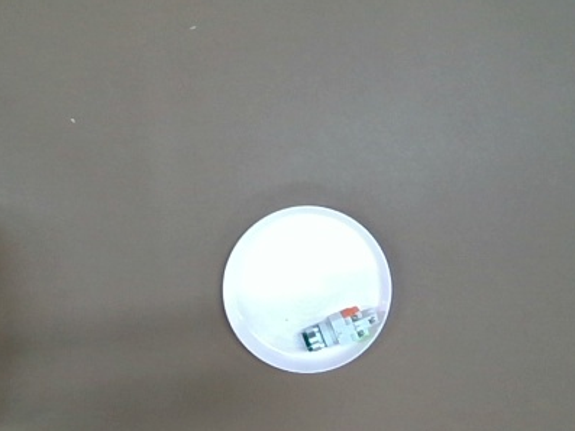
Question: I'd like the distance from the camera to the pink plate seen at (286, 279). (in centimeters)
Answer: 62.2 cm.

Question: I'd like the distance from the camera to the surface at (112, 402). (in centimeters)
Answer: 62.6 cm.

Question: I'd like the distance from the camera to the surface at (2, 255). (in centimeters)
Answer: 62.6 cm.

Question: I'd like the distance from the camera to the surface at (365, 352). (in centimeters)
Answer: 62.8 cm.

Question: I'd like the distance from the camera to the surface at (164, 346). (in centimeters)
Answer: 62.7 cm.

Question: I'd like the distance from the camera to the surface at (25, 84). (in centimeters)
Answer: 62.7 cm.

